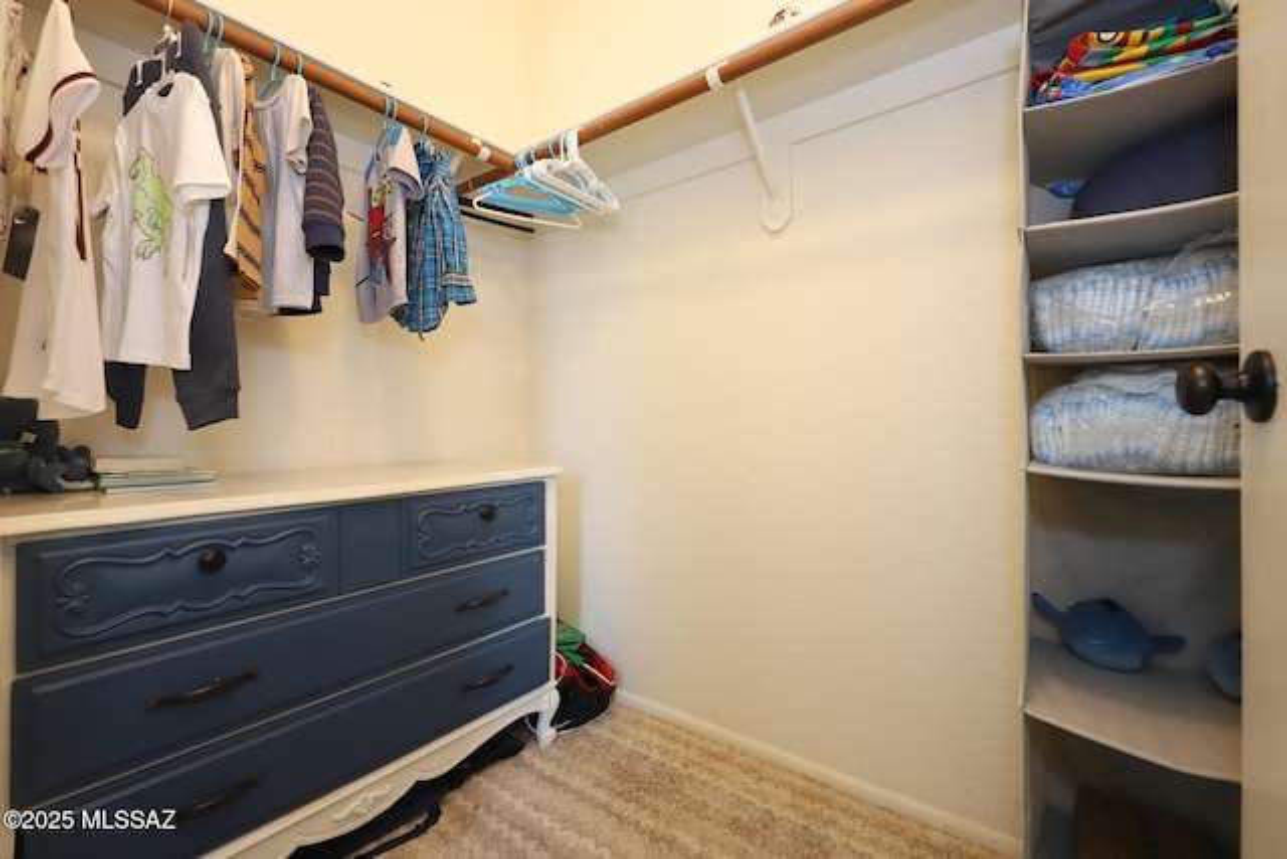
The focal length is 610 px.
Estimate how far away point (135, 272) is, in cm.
86.2
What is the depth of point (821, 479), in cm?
122.6
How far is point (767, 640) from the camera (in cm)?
129.5
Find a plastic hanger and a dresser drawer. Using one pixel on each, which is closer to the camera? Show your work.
Plastic hanger: pixel (525, 200), depth ≈ 134.6 cm
Dresser drawer: pixel (248, 672), depth ≈ 88.7 cm
Compare the depths: 88.7 < 134.6
Closer: dresser drawer
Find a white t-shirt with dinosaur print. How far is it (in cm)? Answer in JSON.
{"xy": [157, 222], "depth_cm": 88.3}
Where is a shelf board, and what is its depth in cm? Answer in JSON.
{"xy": [1137, 711], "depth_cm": 79.5}
